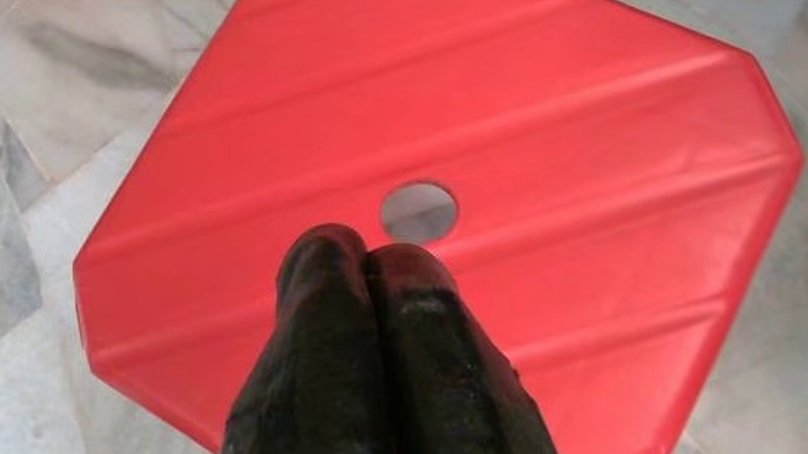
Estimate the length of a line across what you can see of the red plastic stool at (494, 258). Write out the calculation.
True span ~ 26.6 cm
Opposite edges: (167, 110), (715, 359)
Span in the image = sqrt((715 - 167)**2 + (359 - 110)**2) = 602 px
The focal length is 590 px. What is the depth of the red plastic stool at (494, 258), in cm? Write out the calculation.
Depth = focal length * true span / span in the image = 590 * 26.6 / 602 = 26.1 cm
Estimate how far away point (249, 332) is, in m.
0.256
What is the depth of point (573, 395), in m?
0.232
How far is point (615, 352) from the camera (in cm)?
23.3
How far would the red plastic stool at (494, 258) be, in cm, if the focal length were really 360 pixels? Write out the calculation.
Depth = focal length * true span / span in the image = 360 * 26.6 / 602 = 15.9 cm
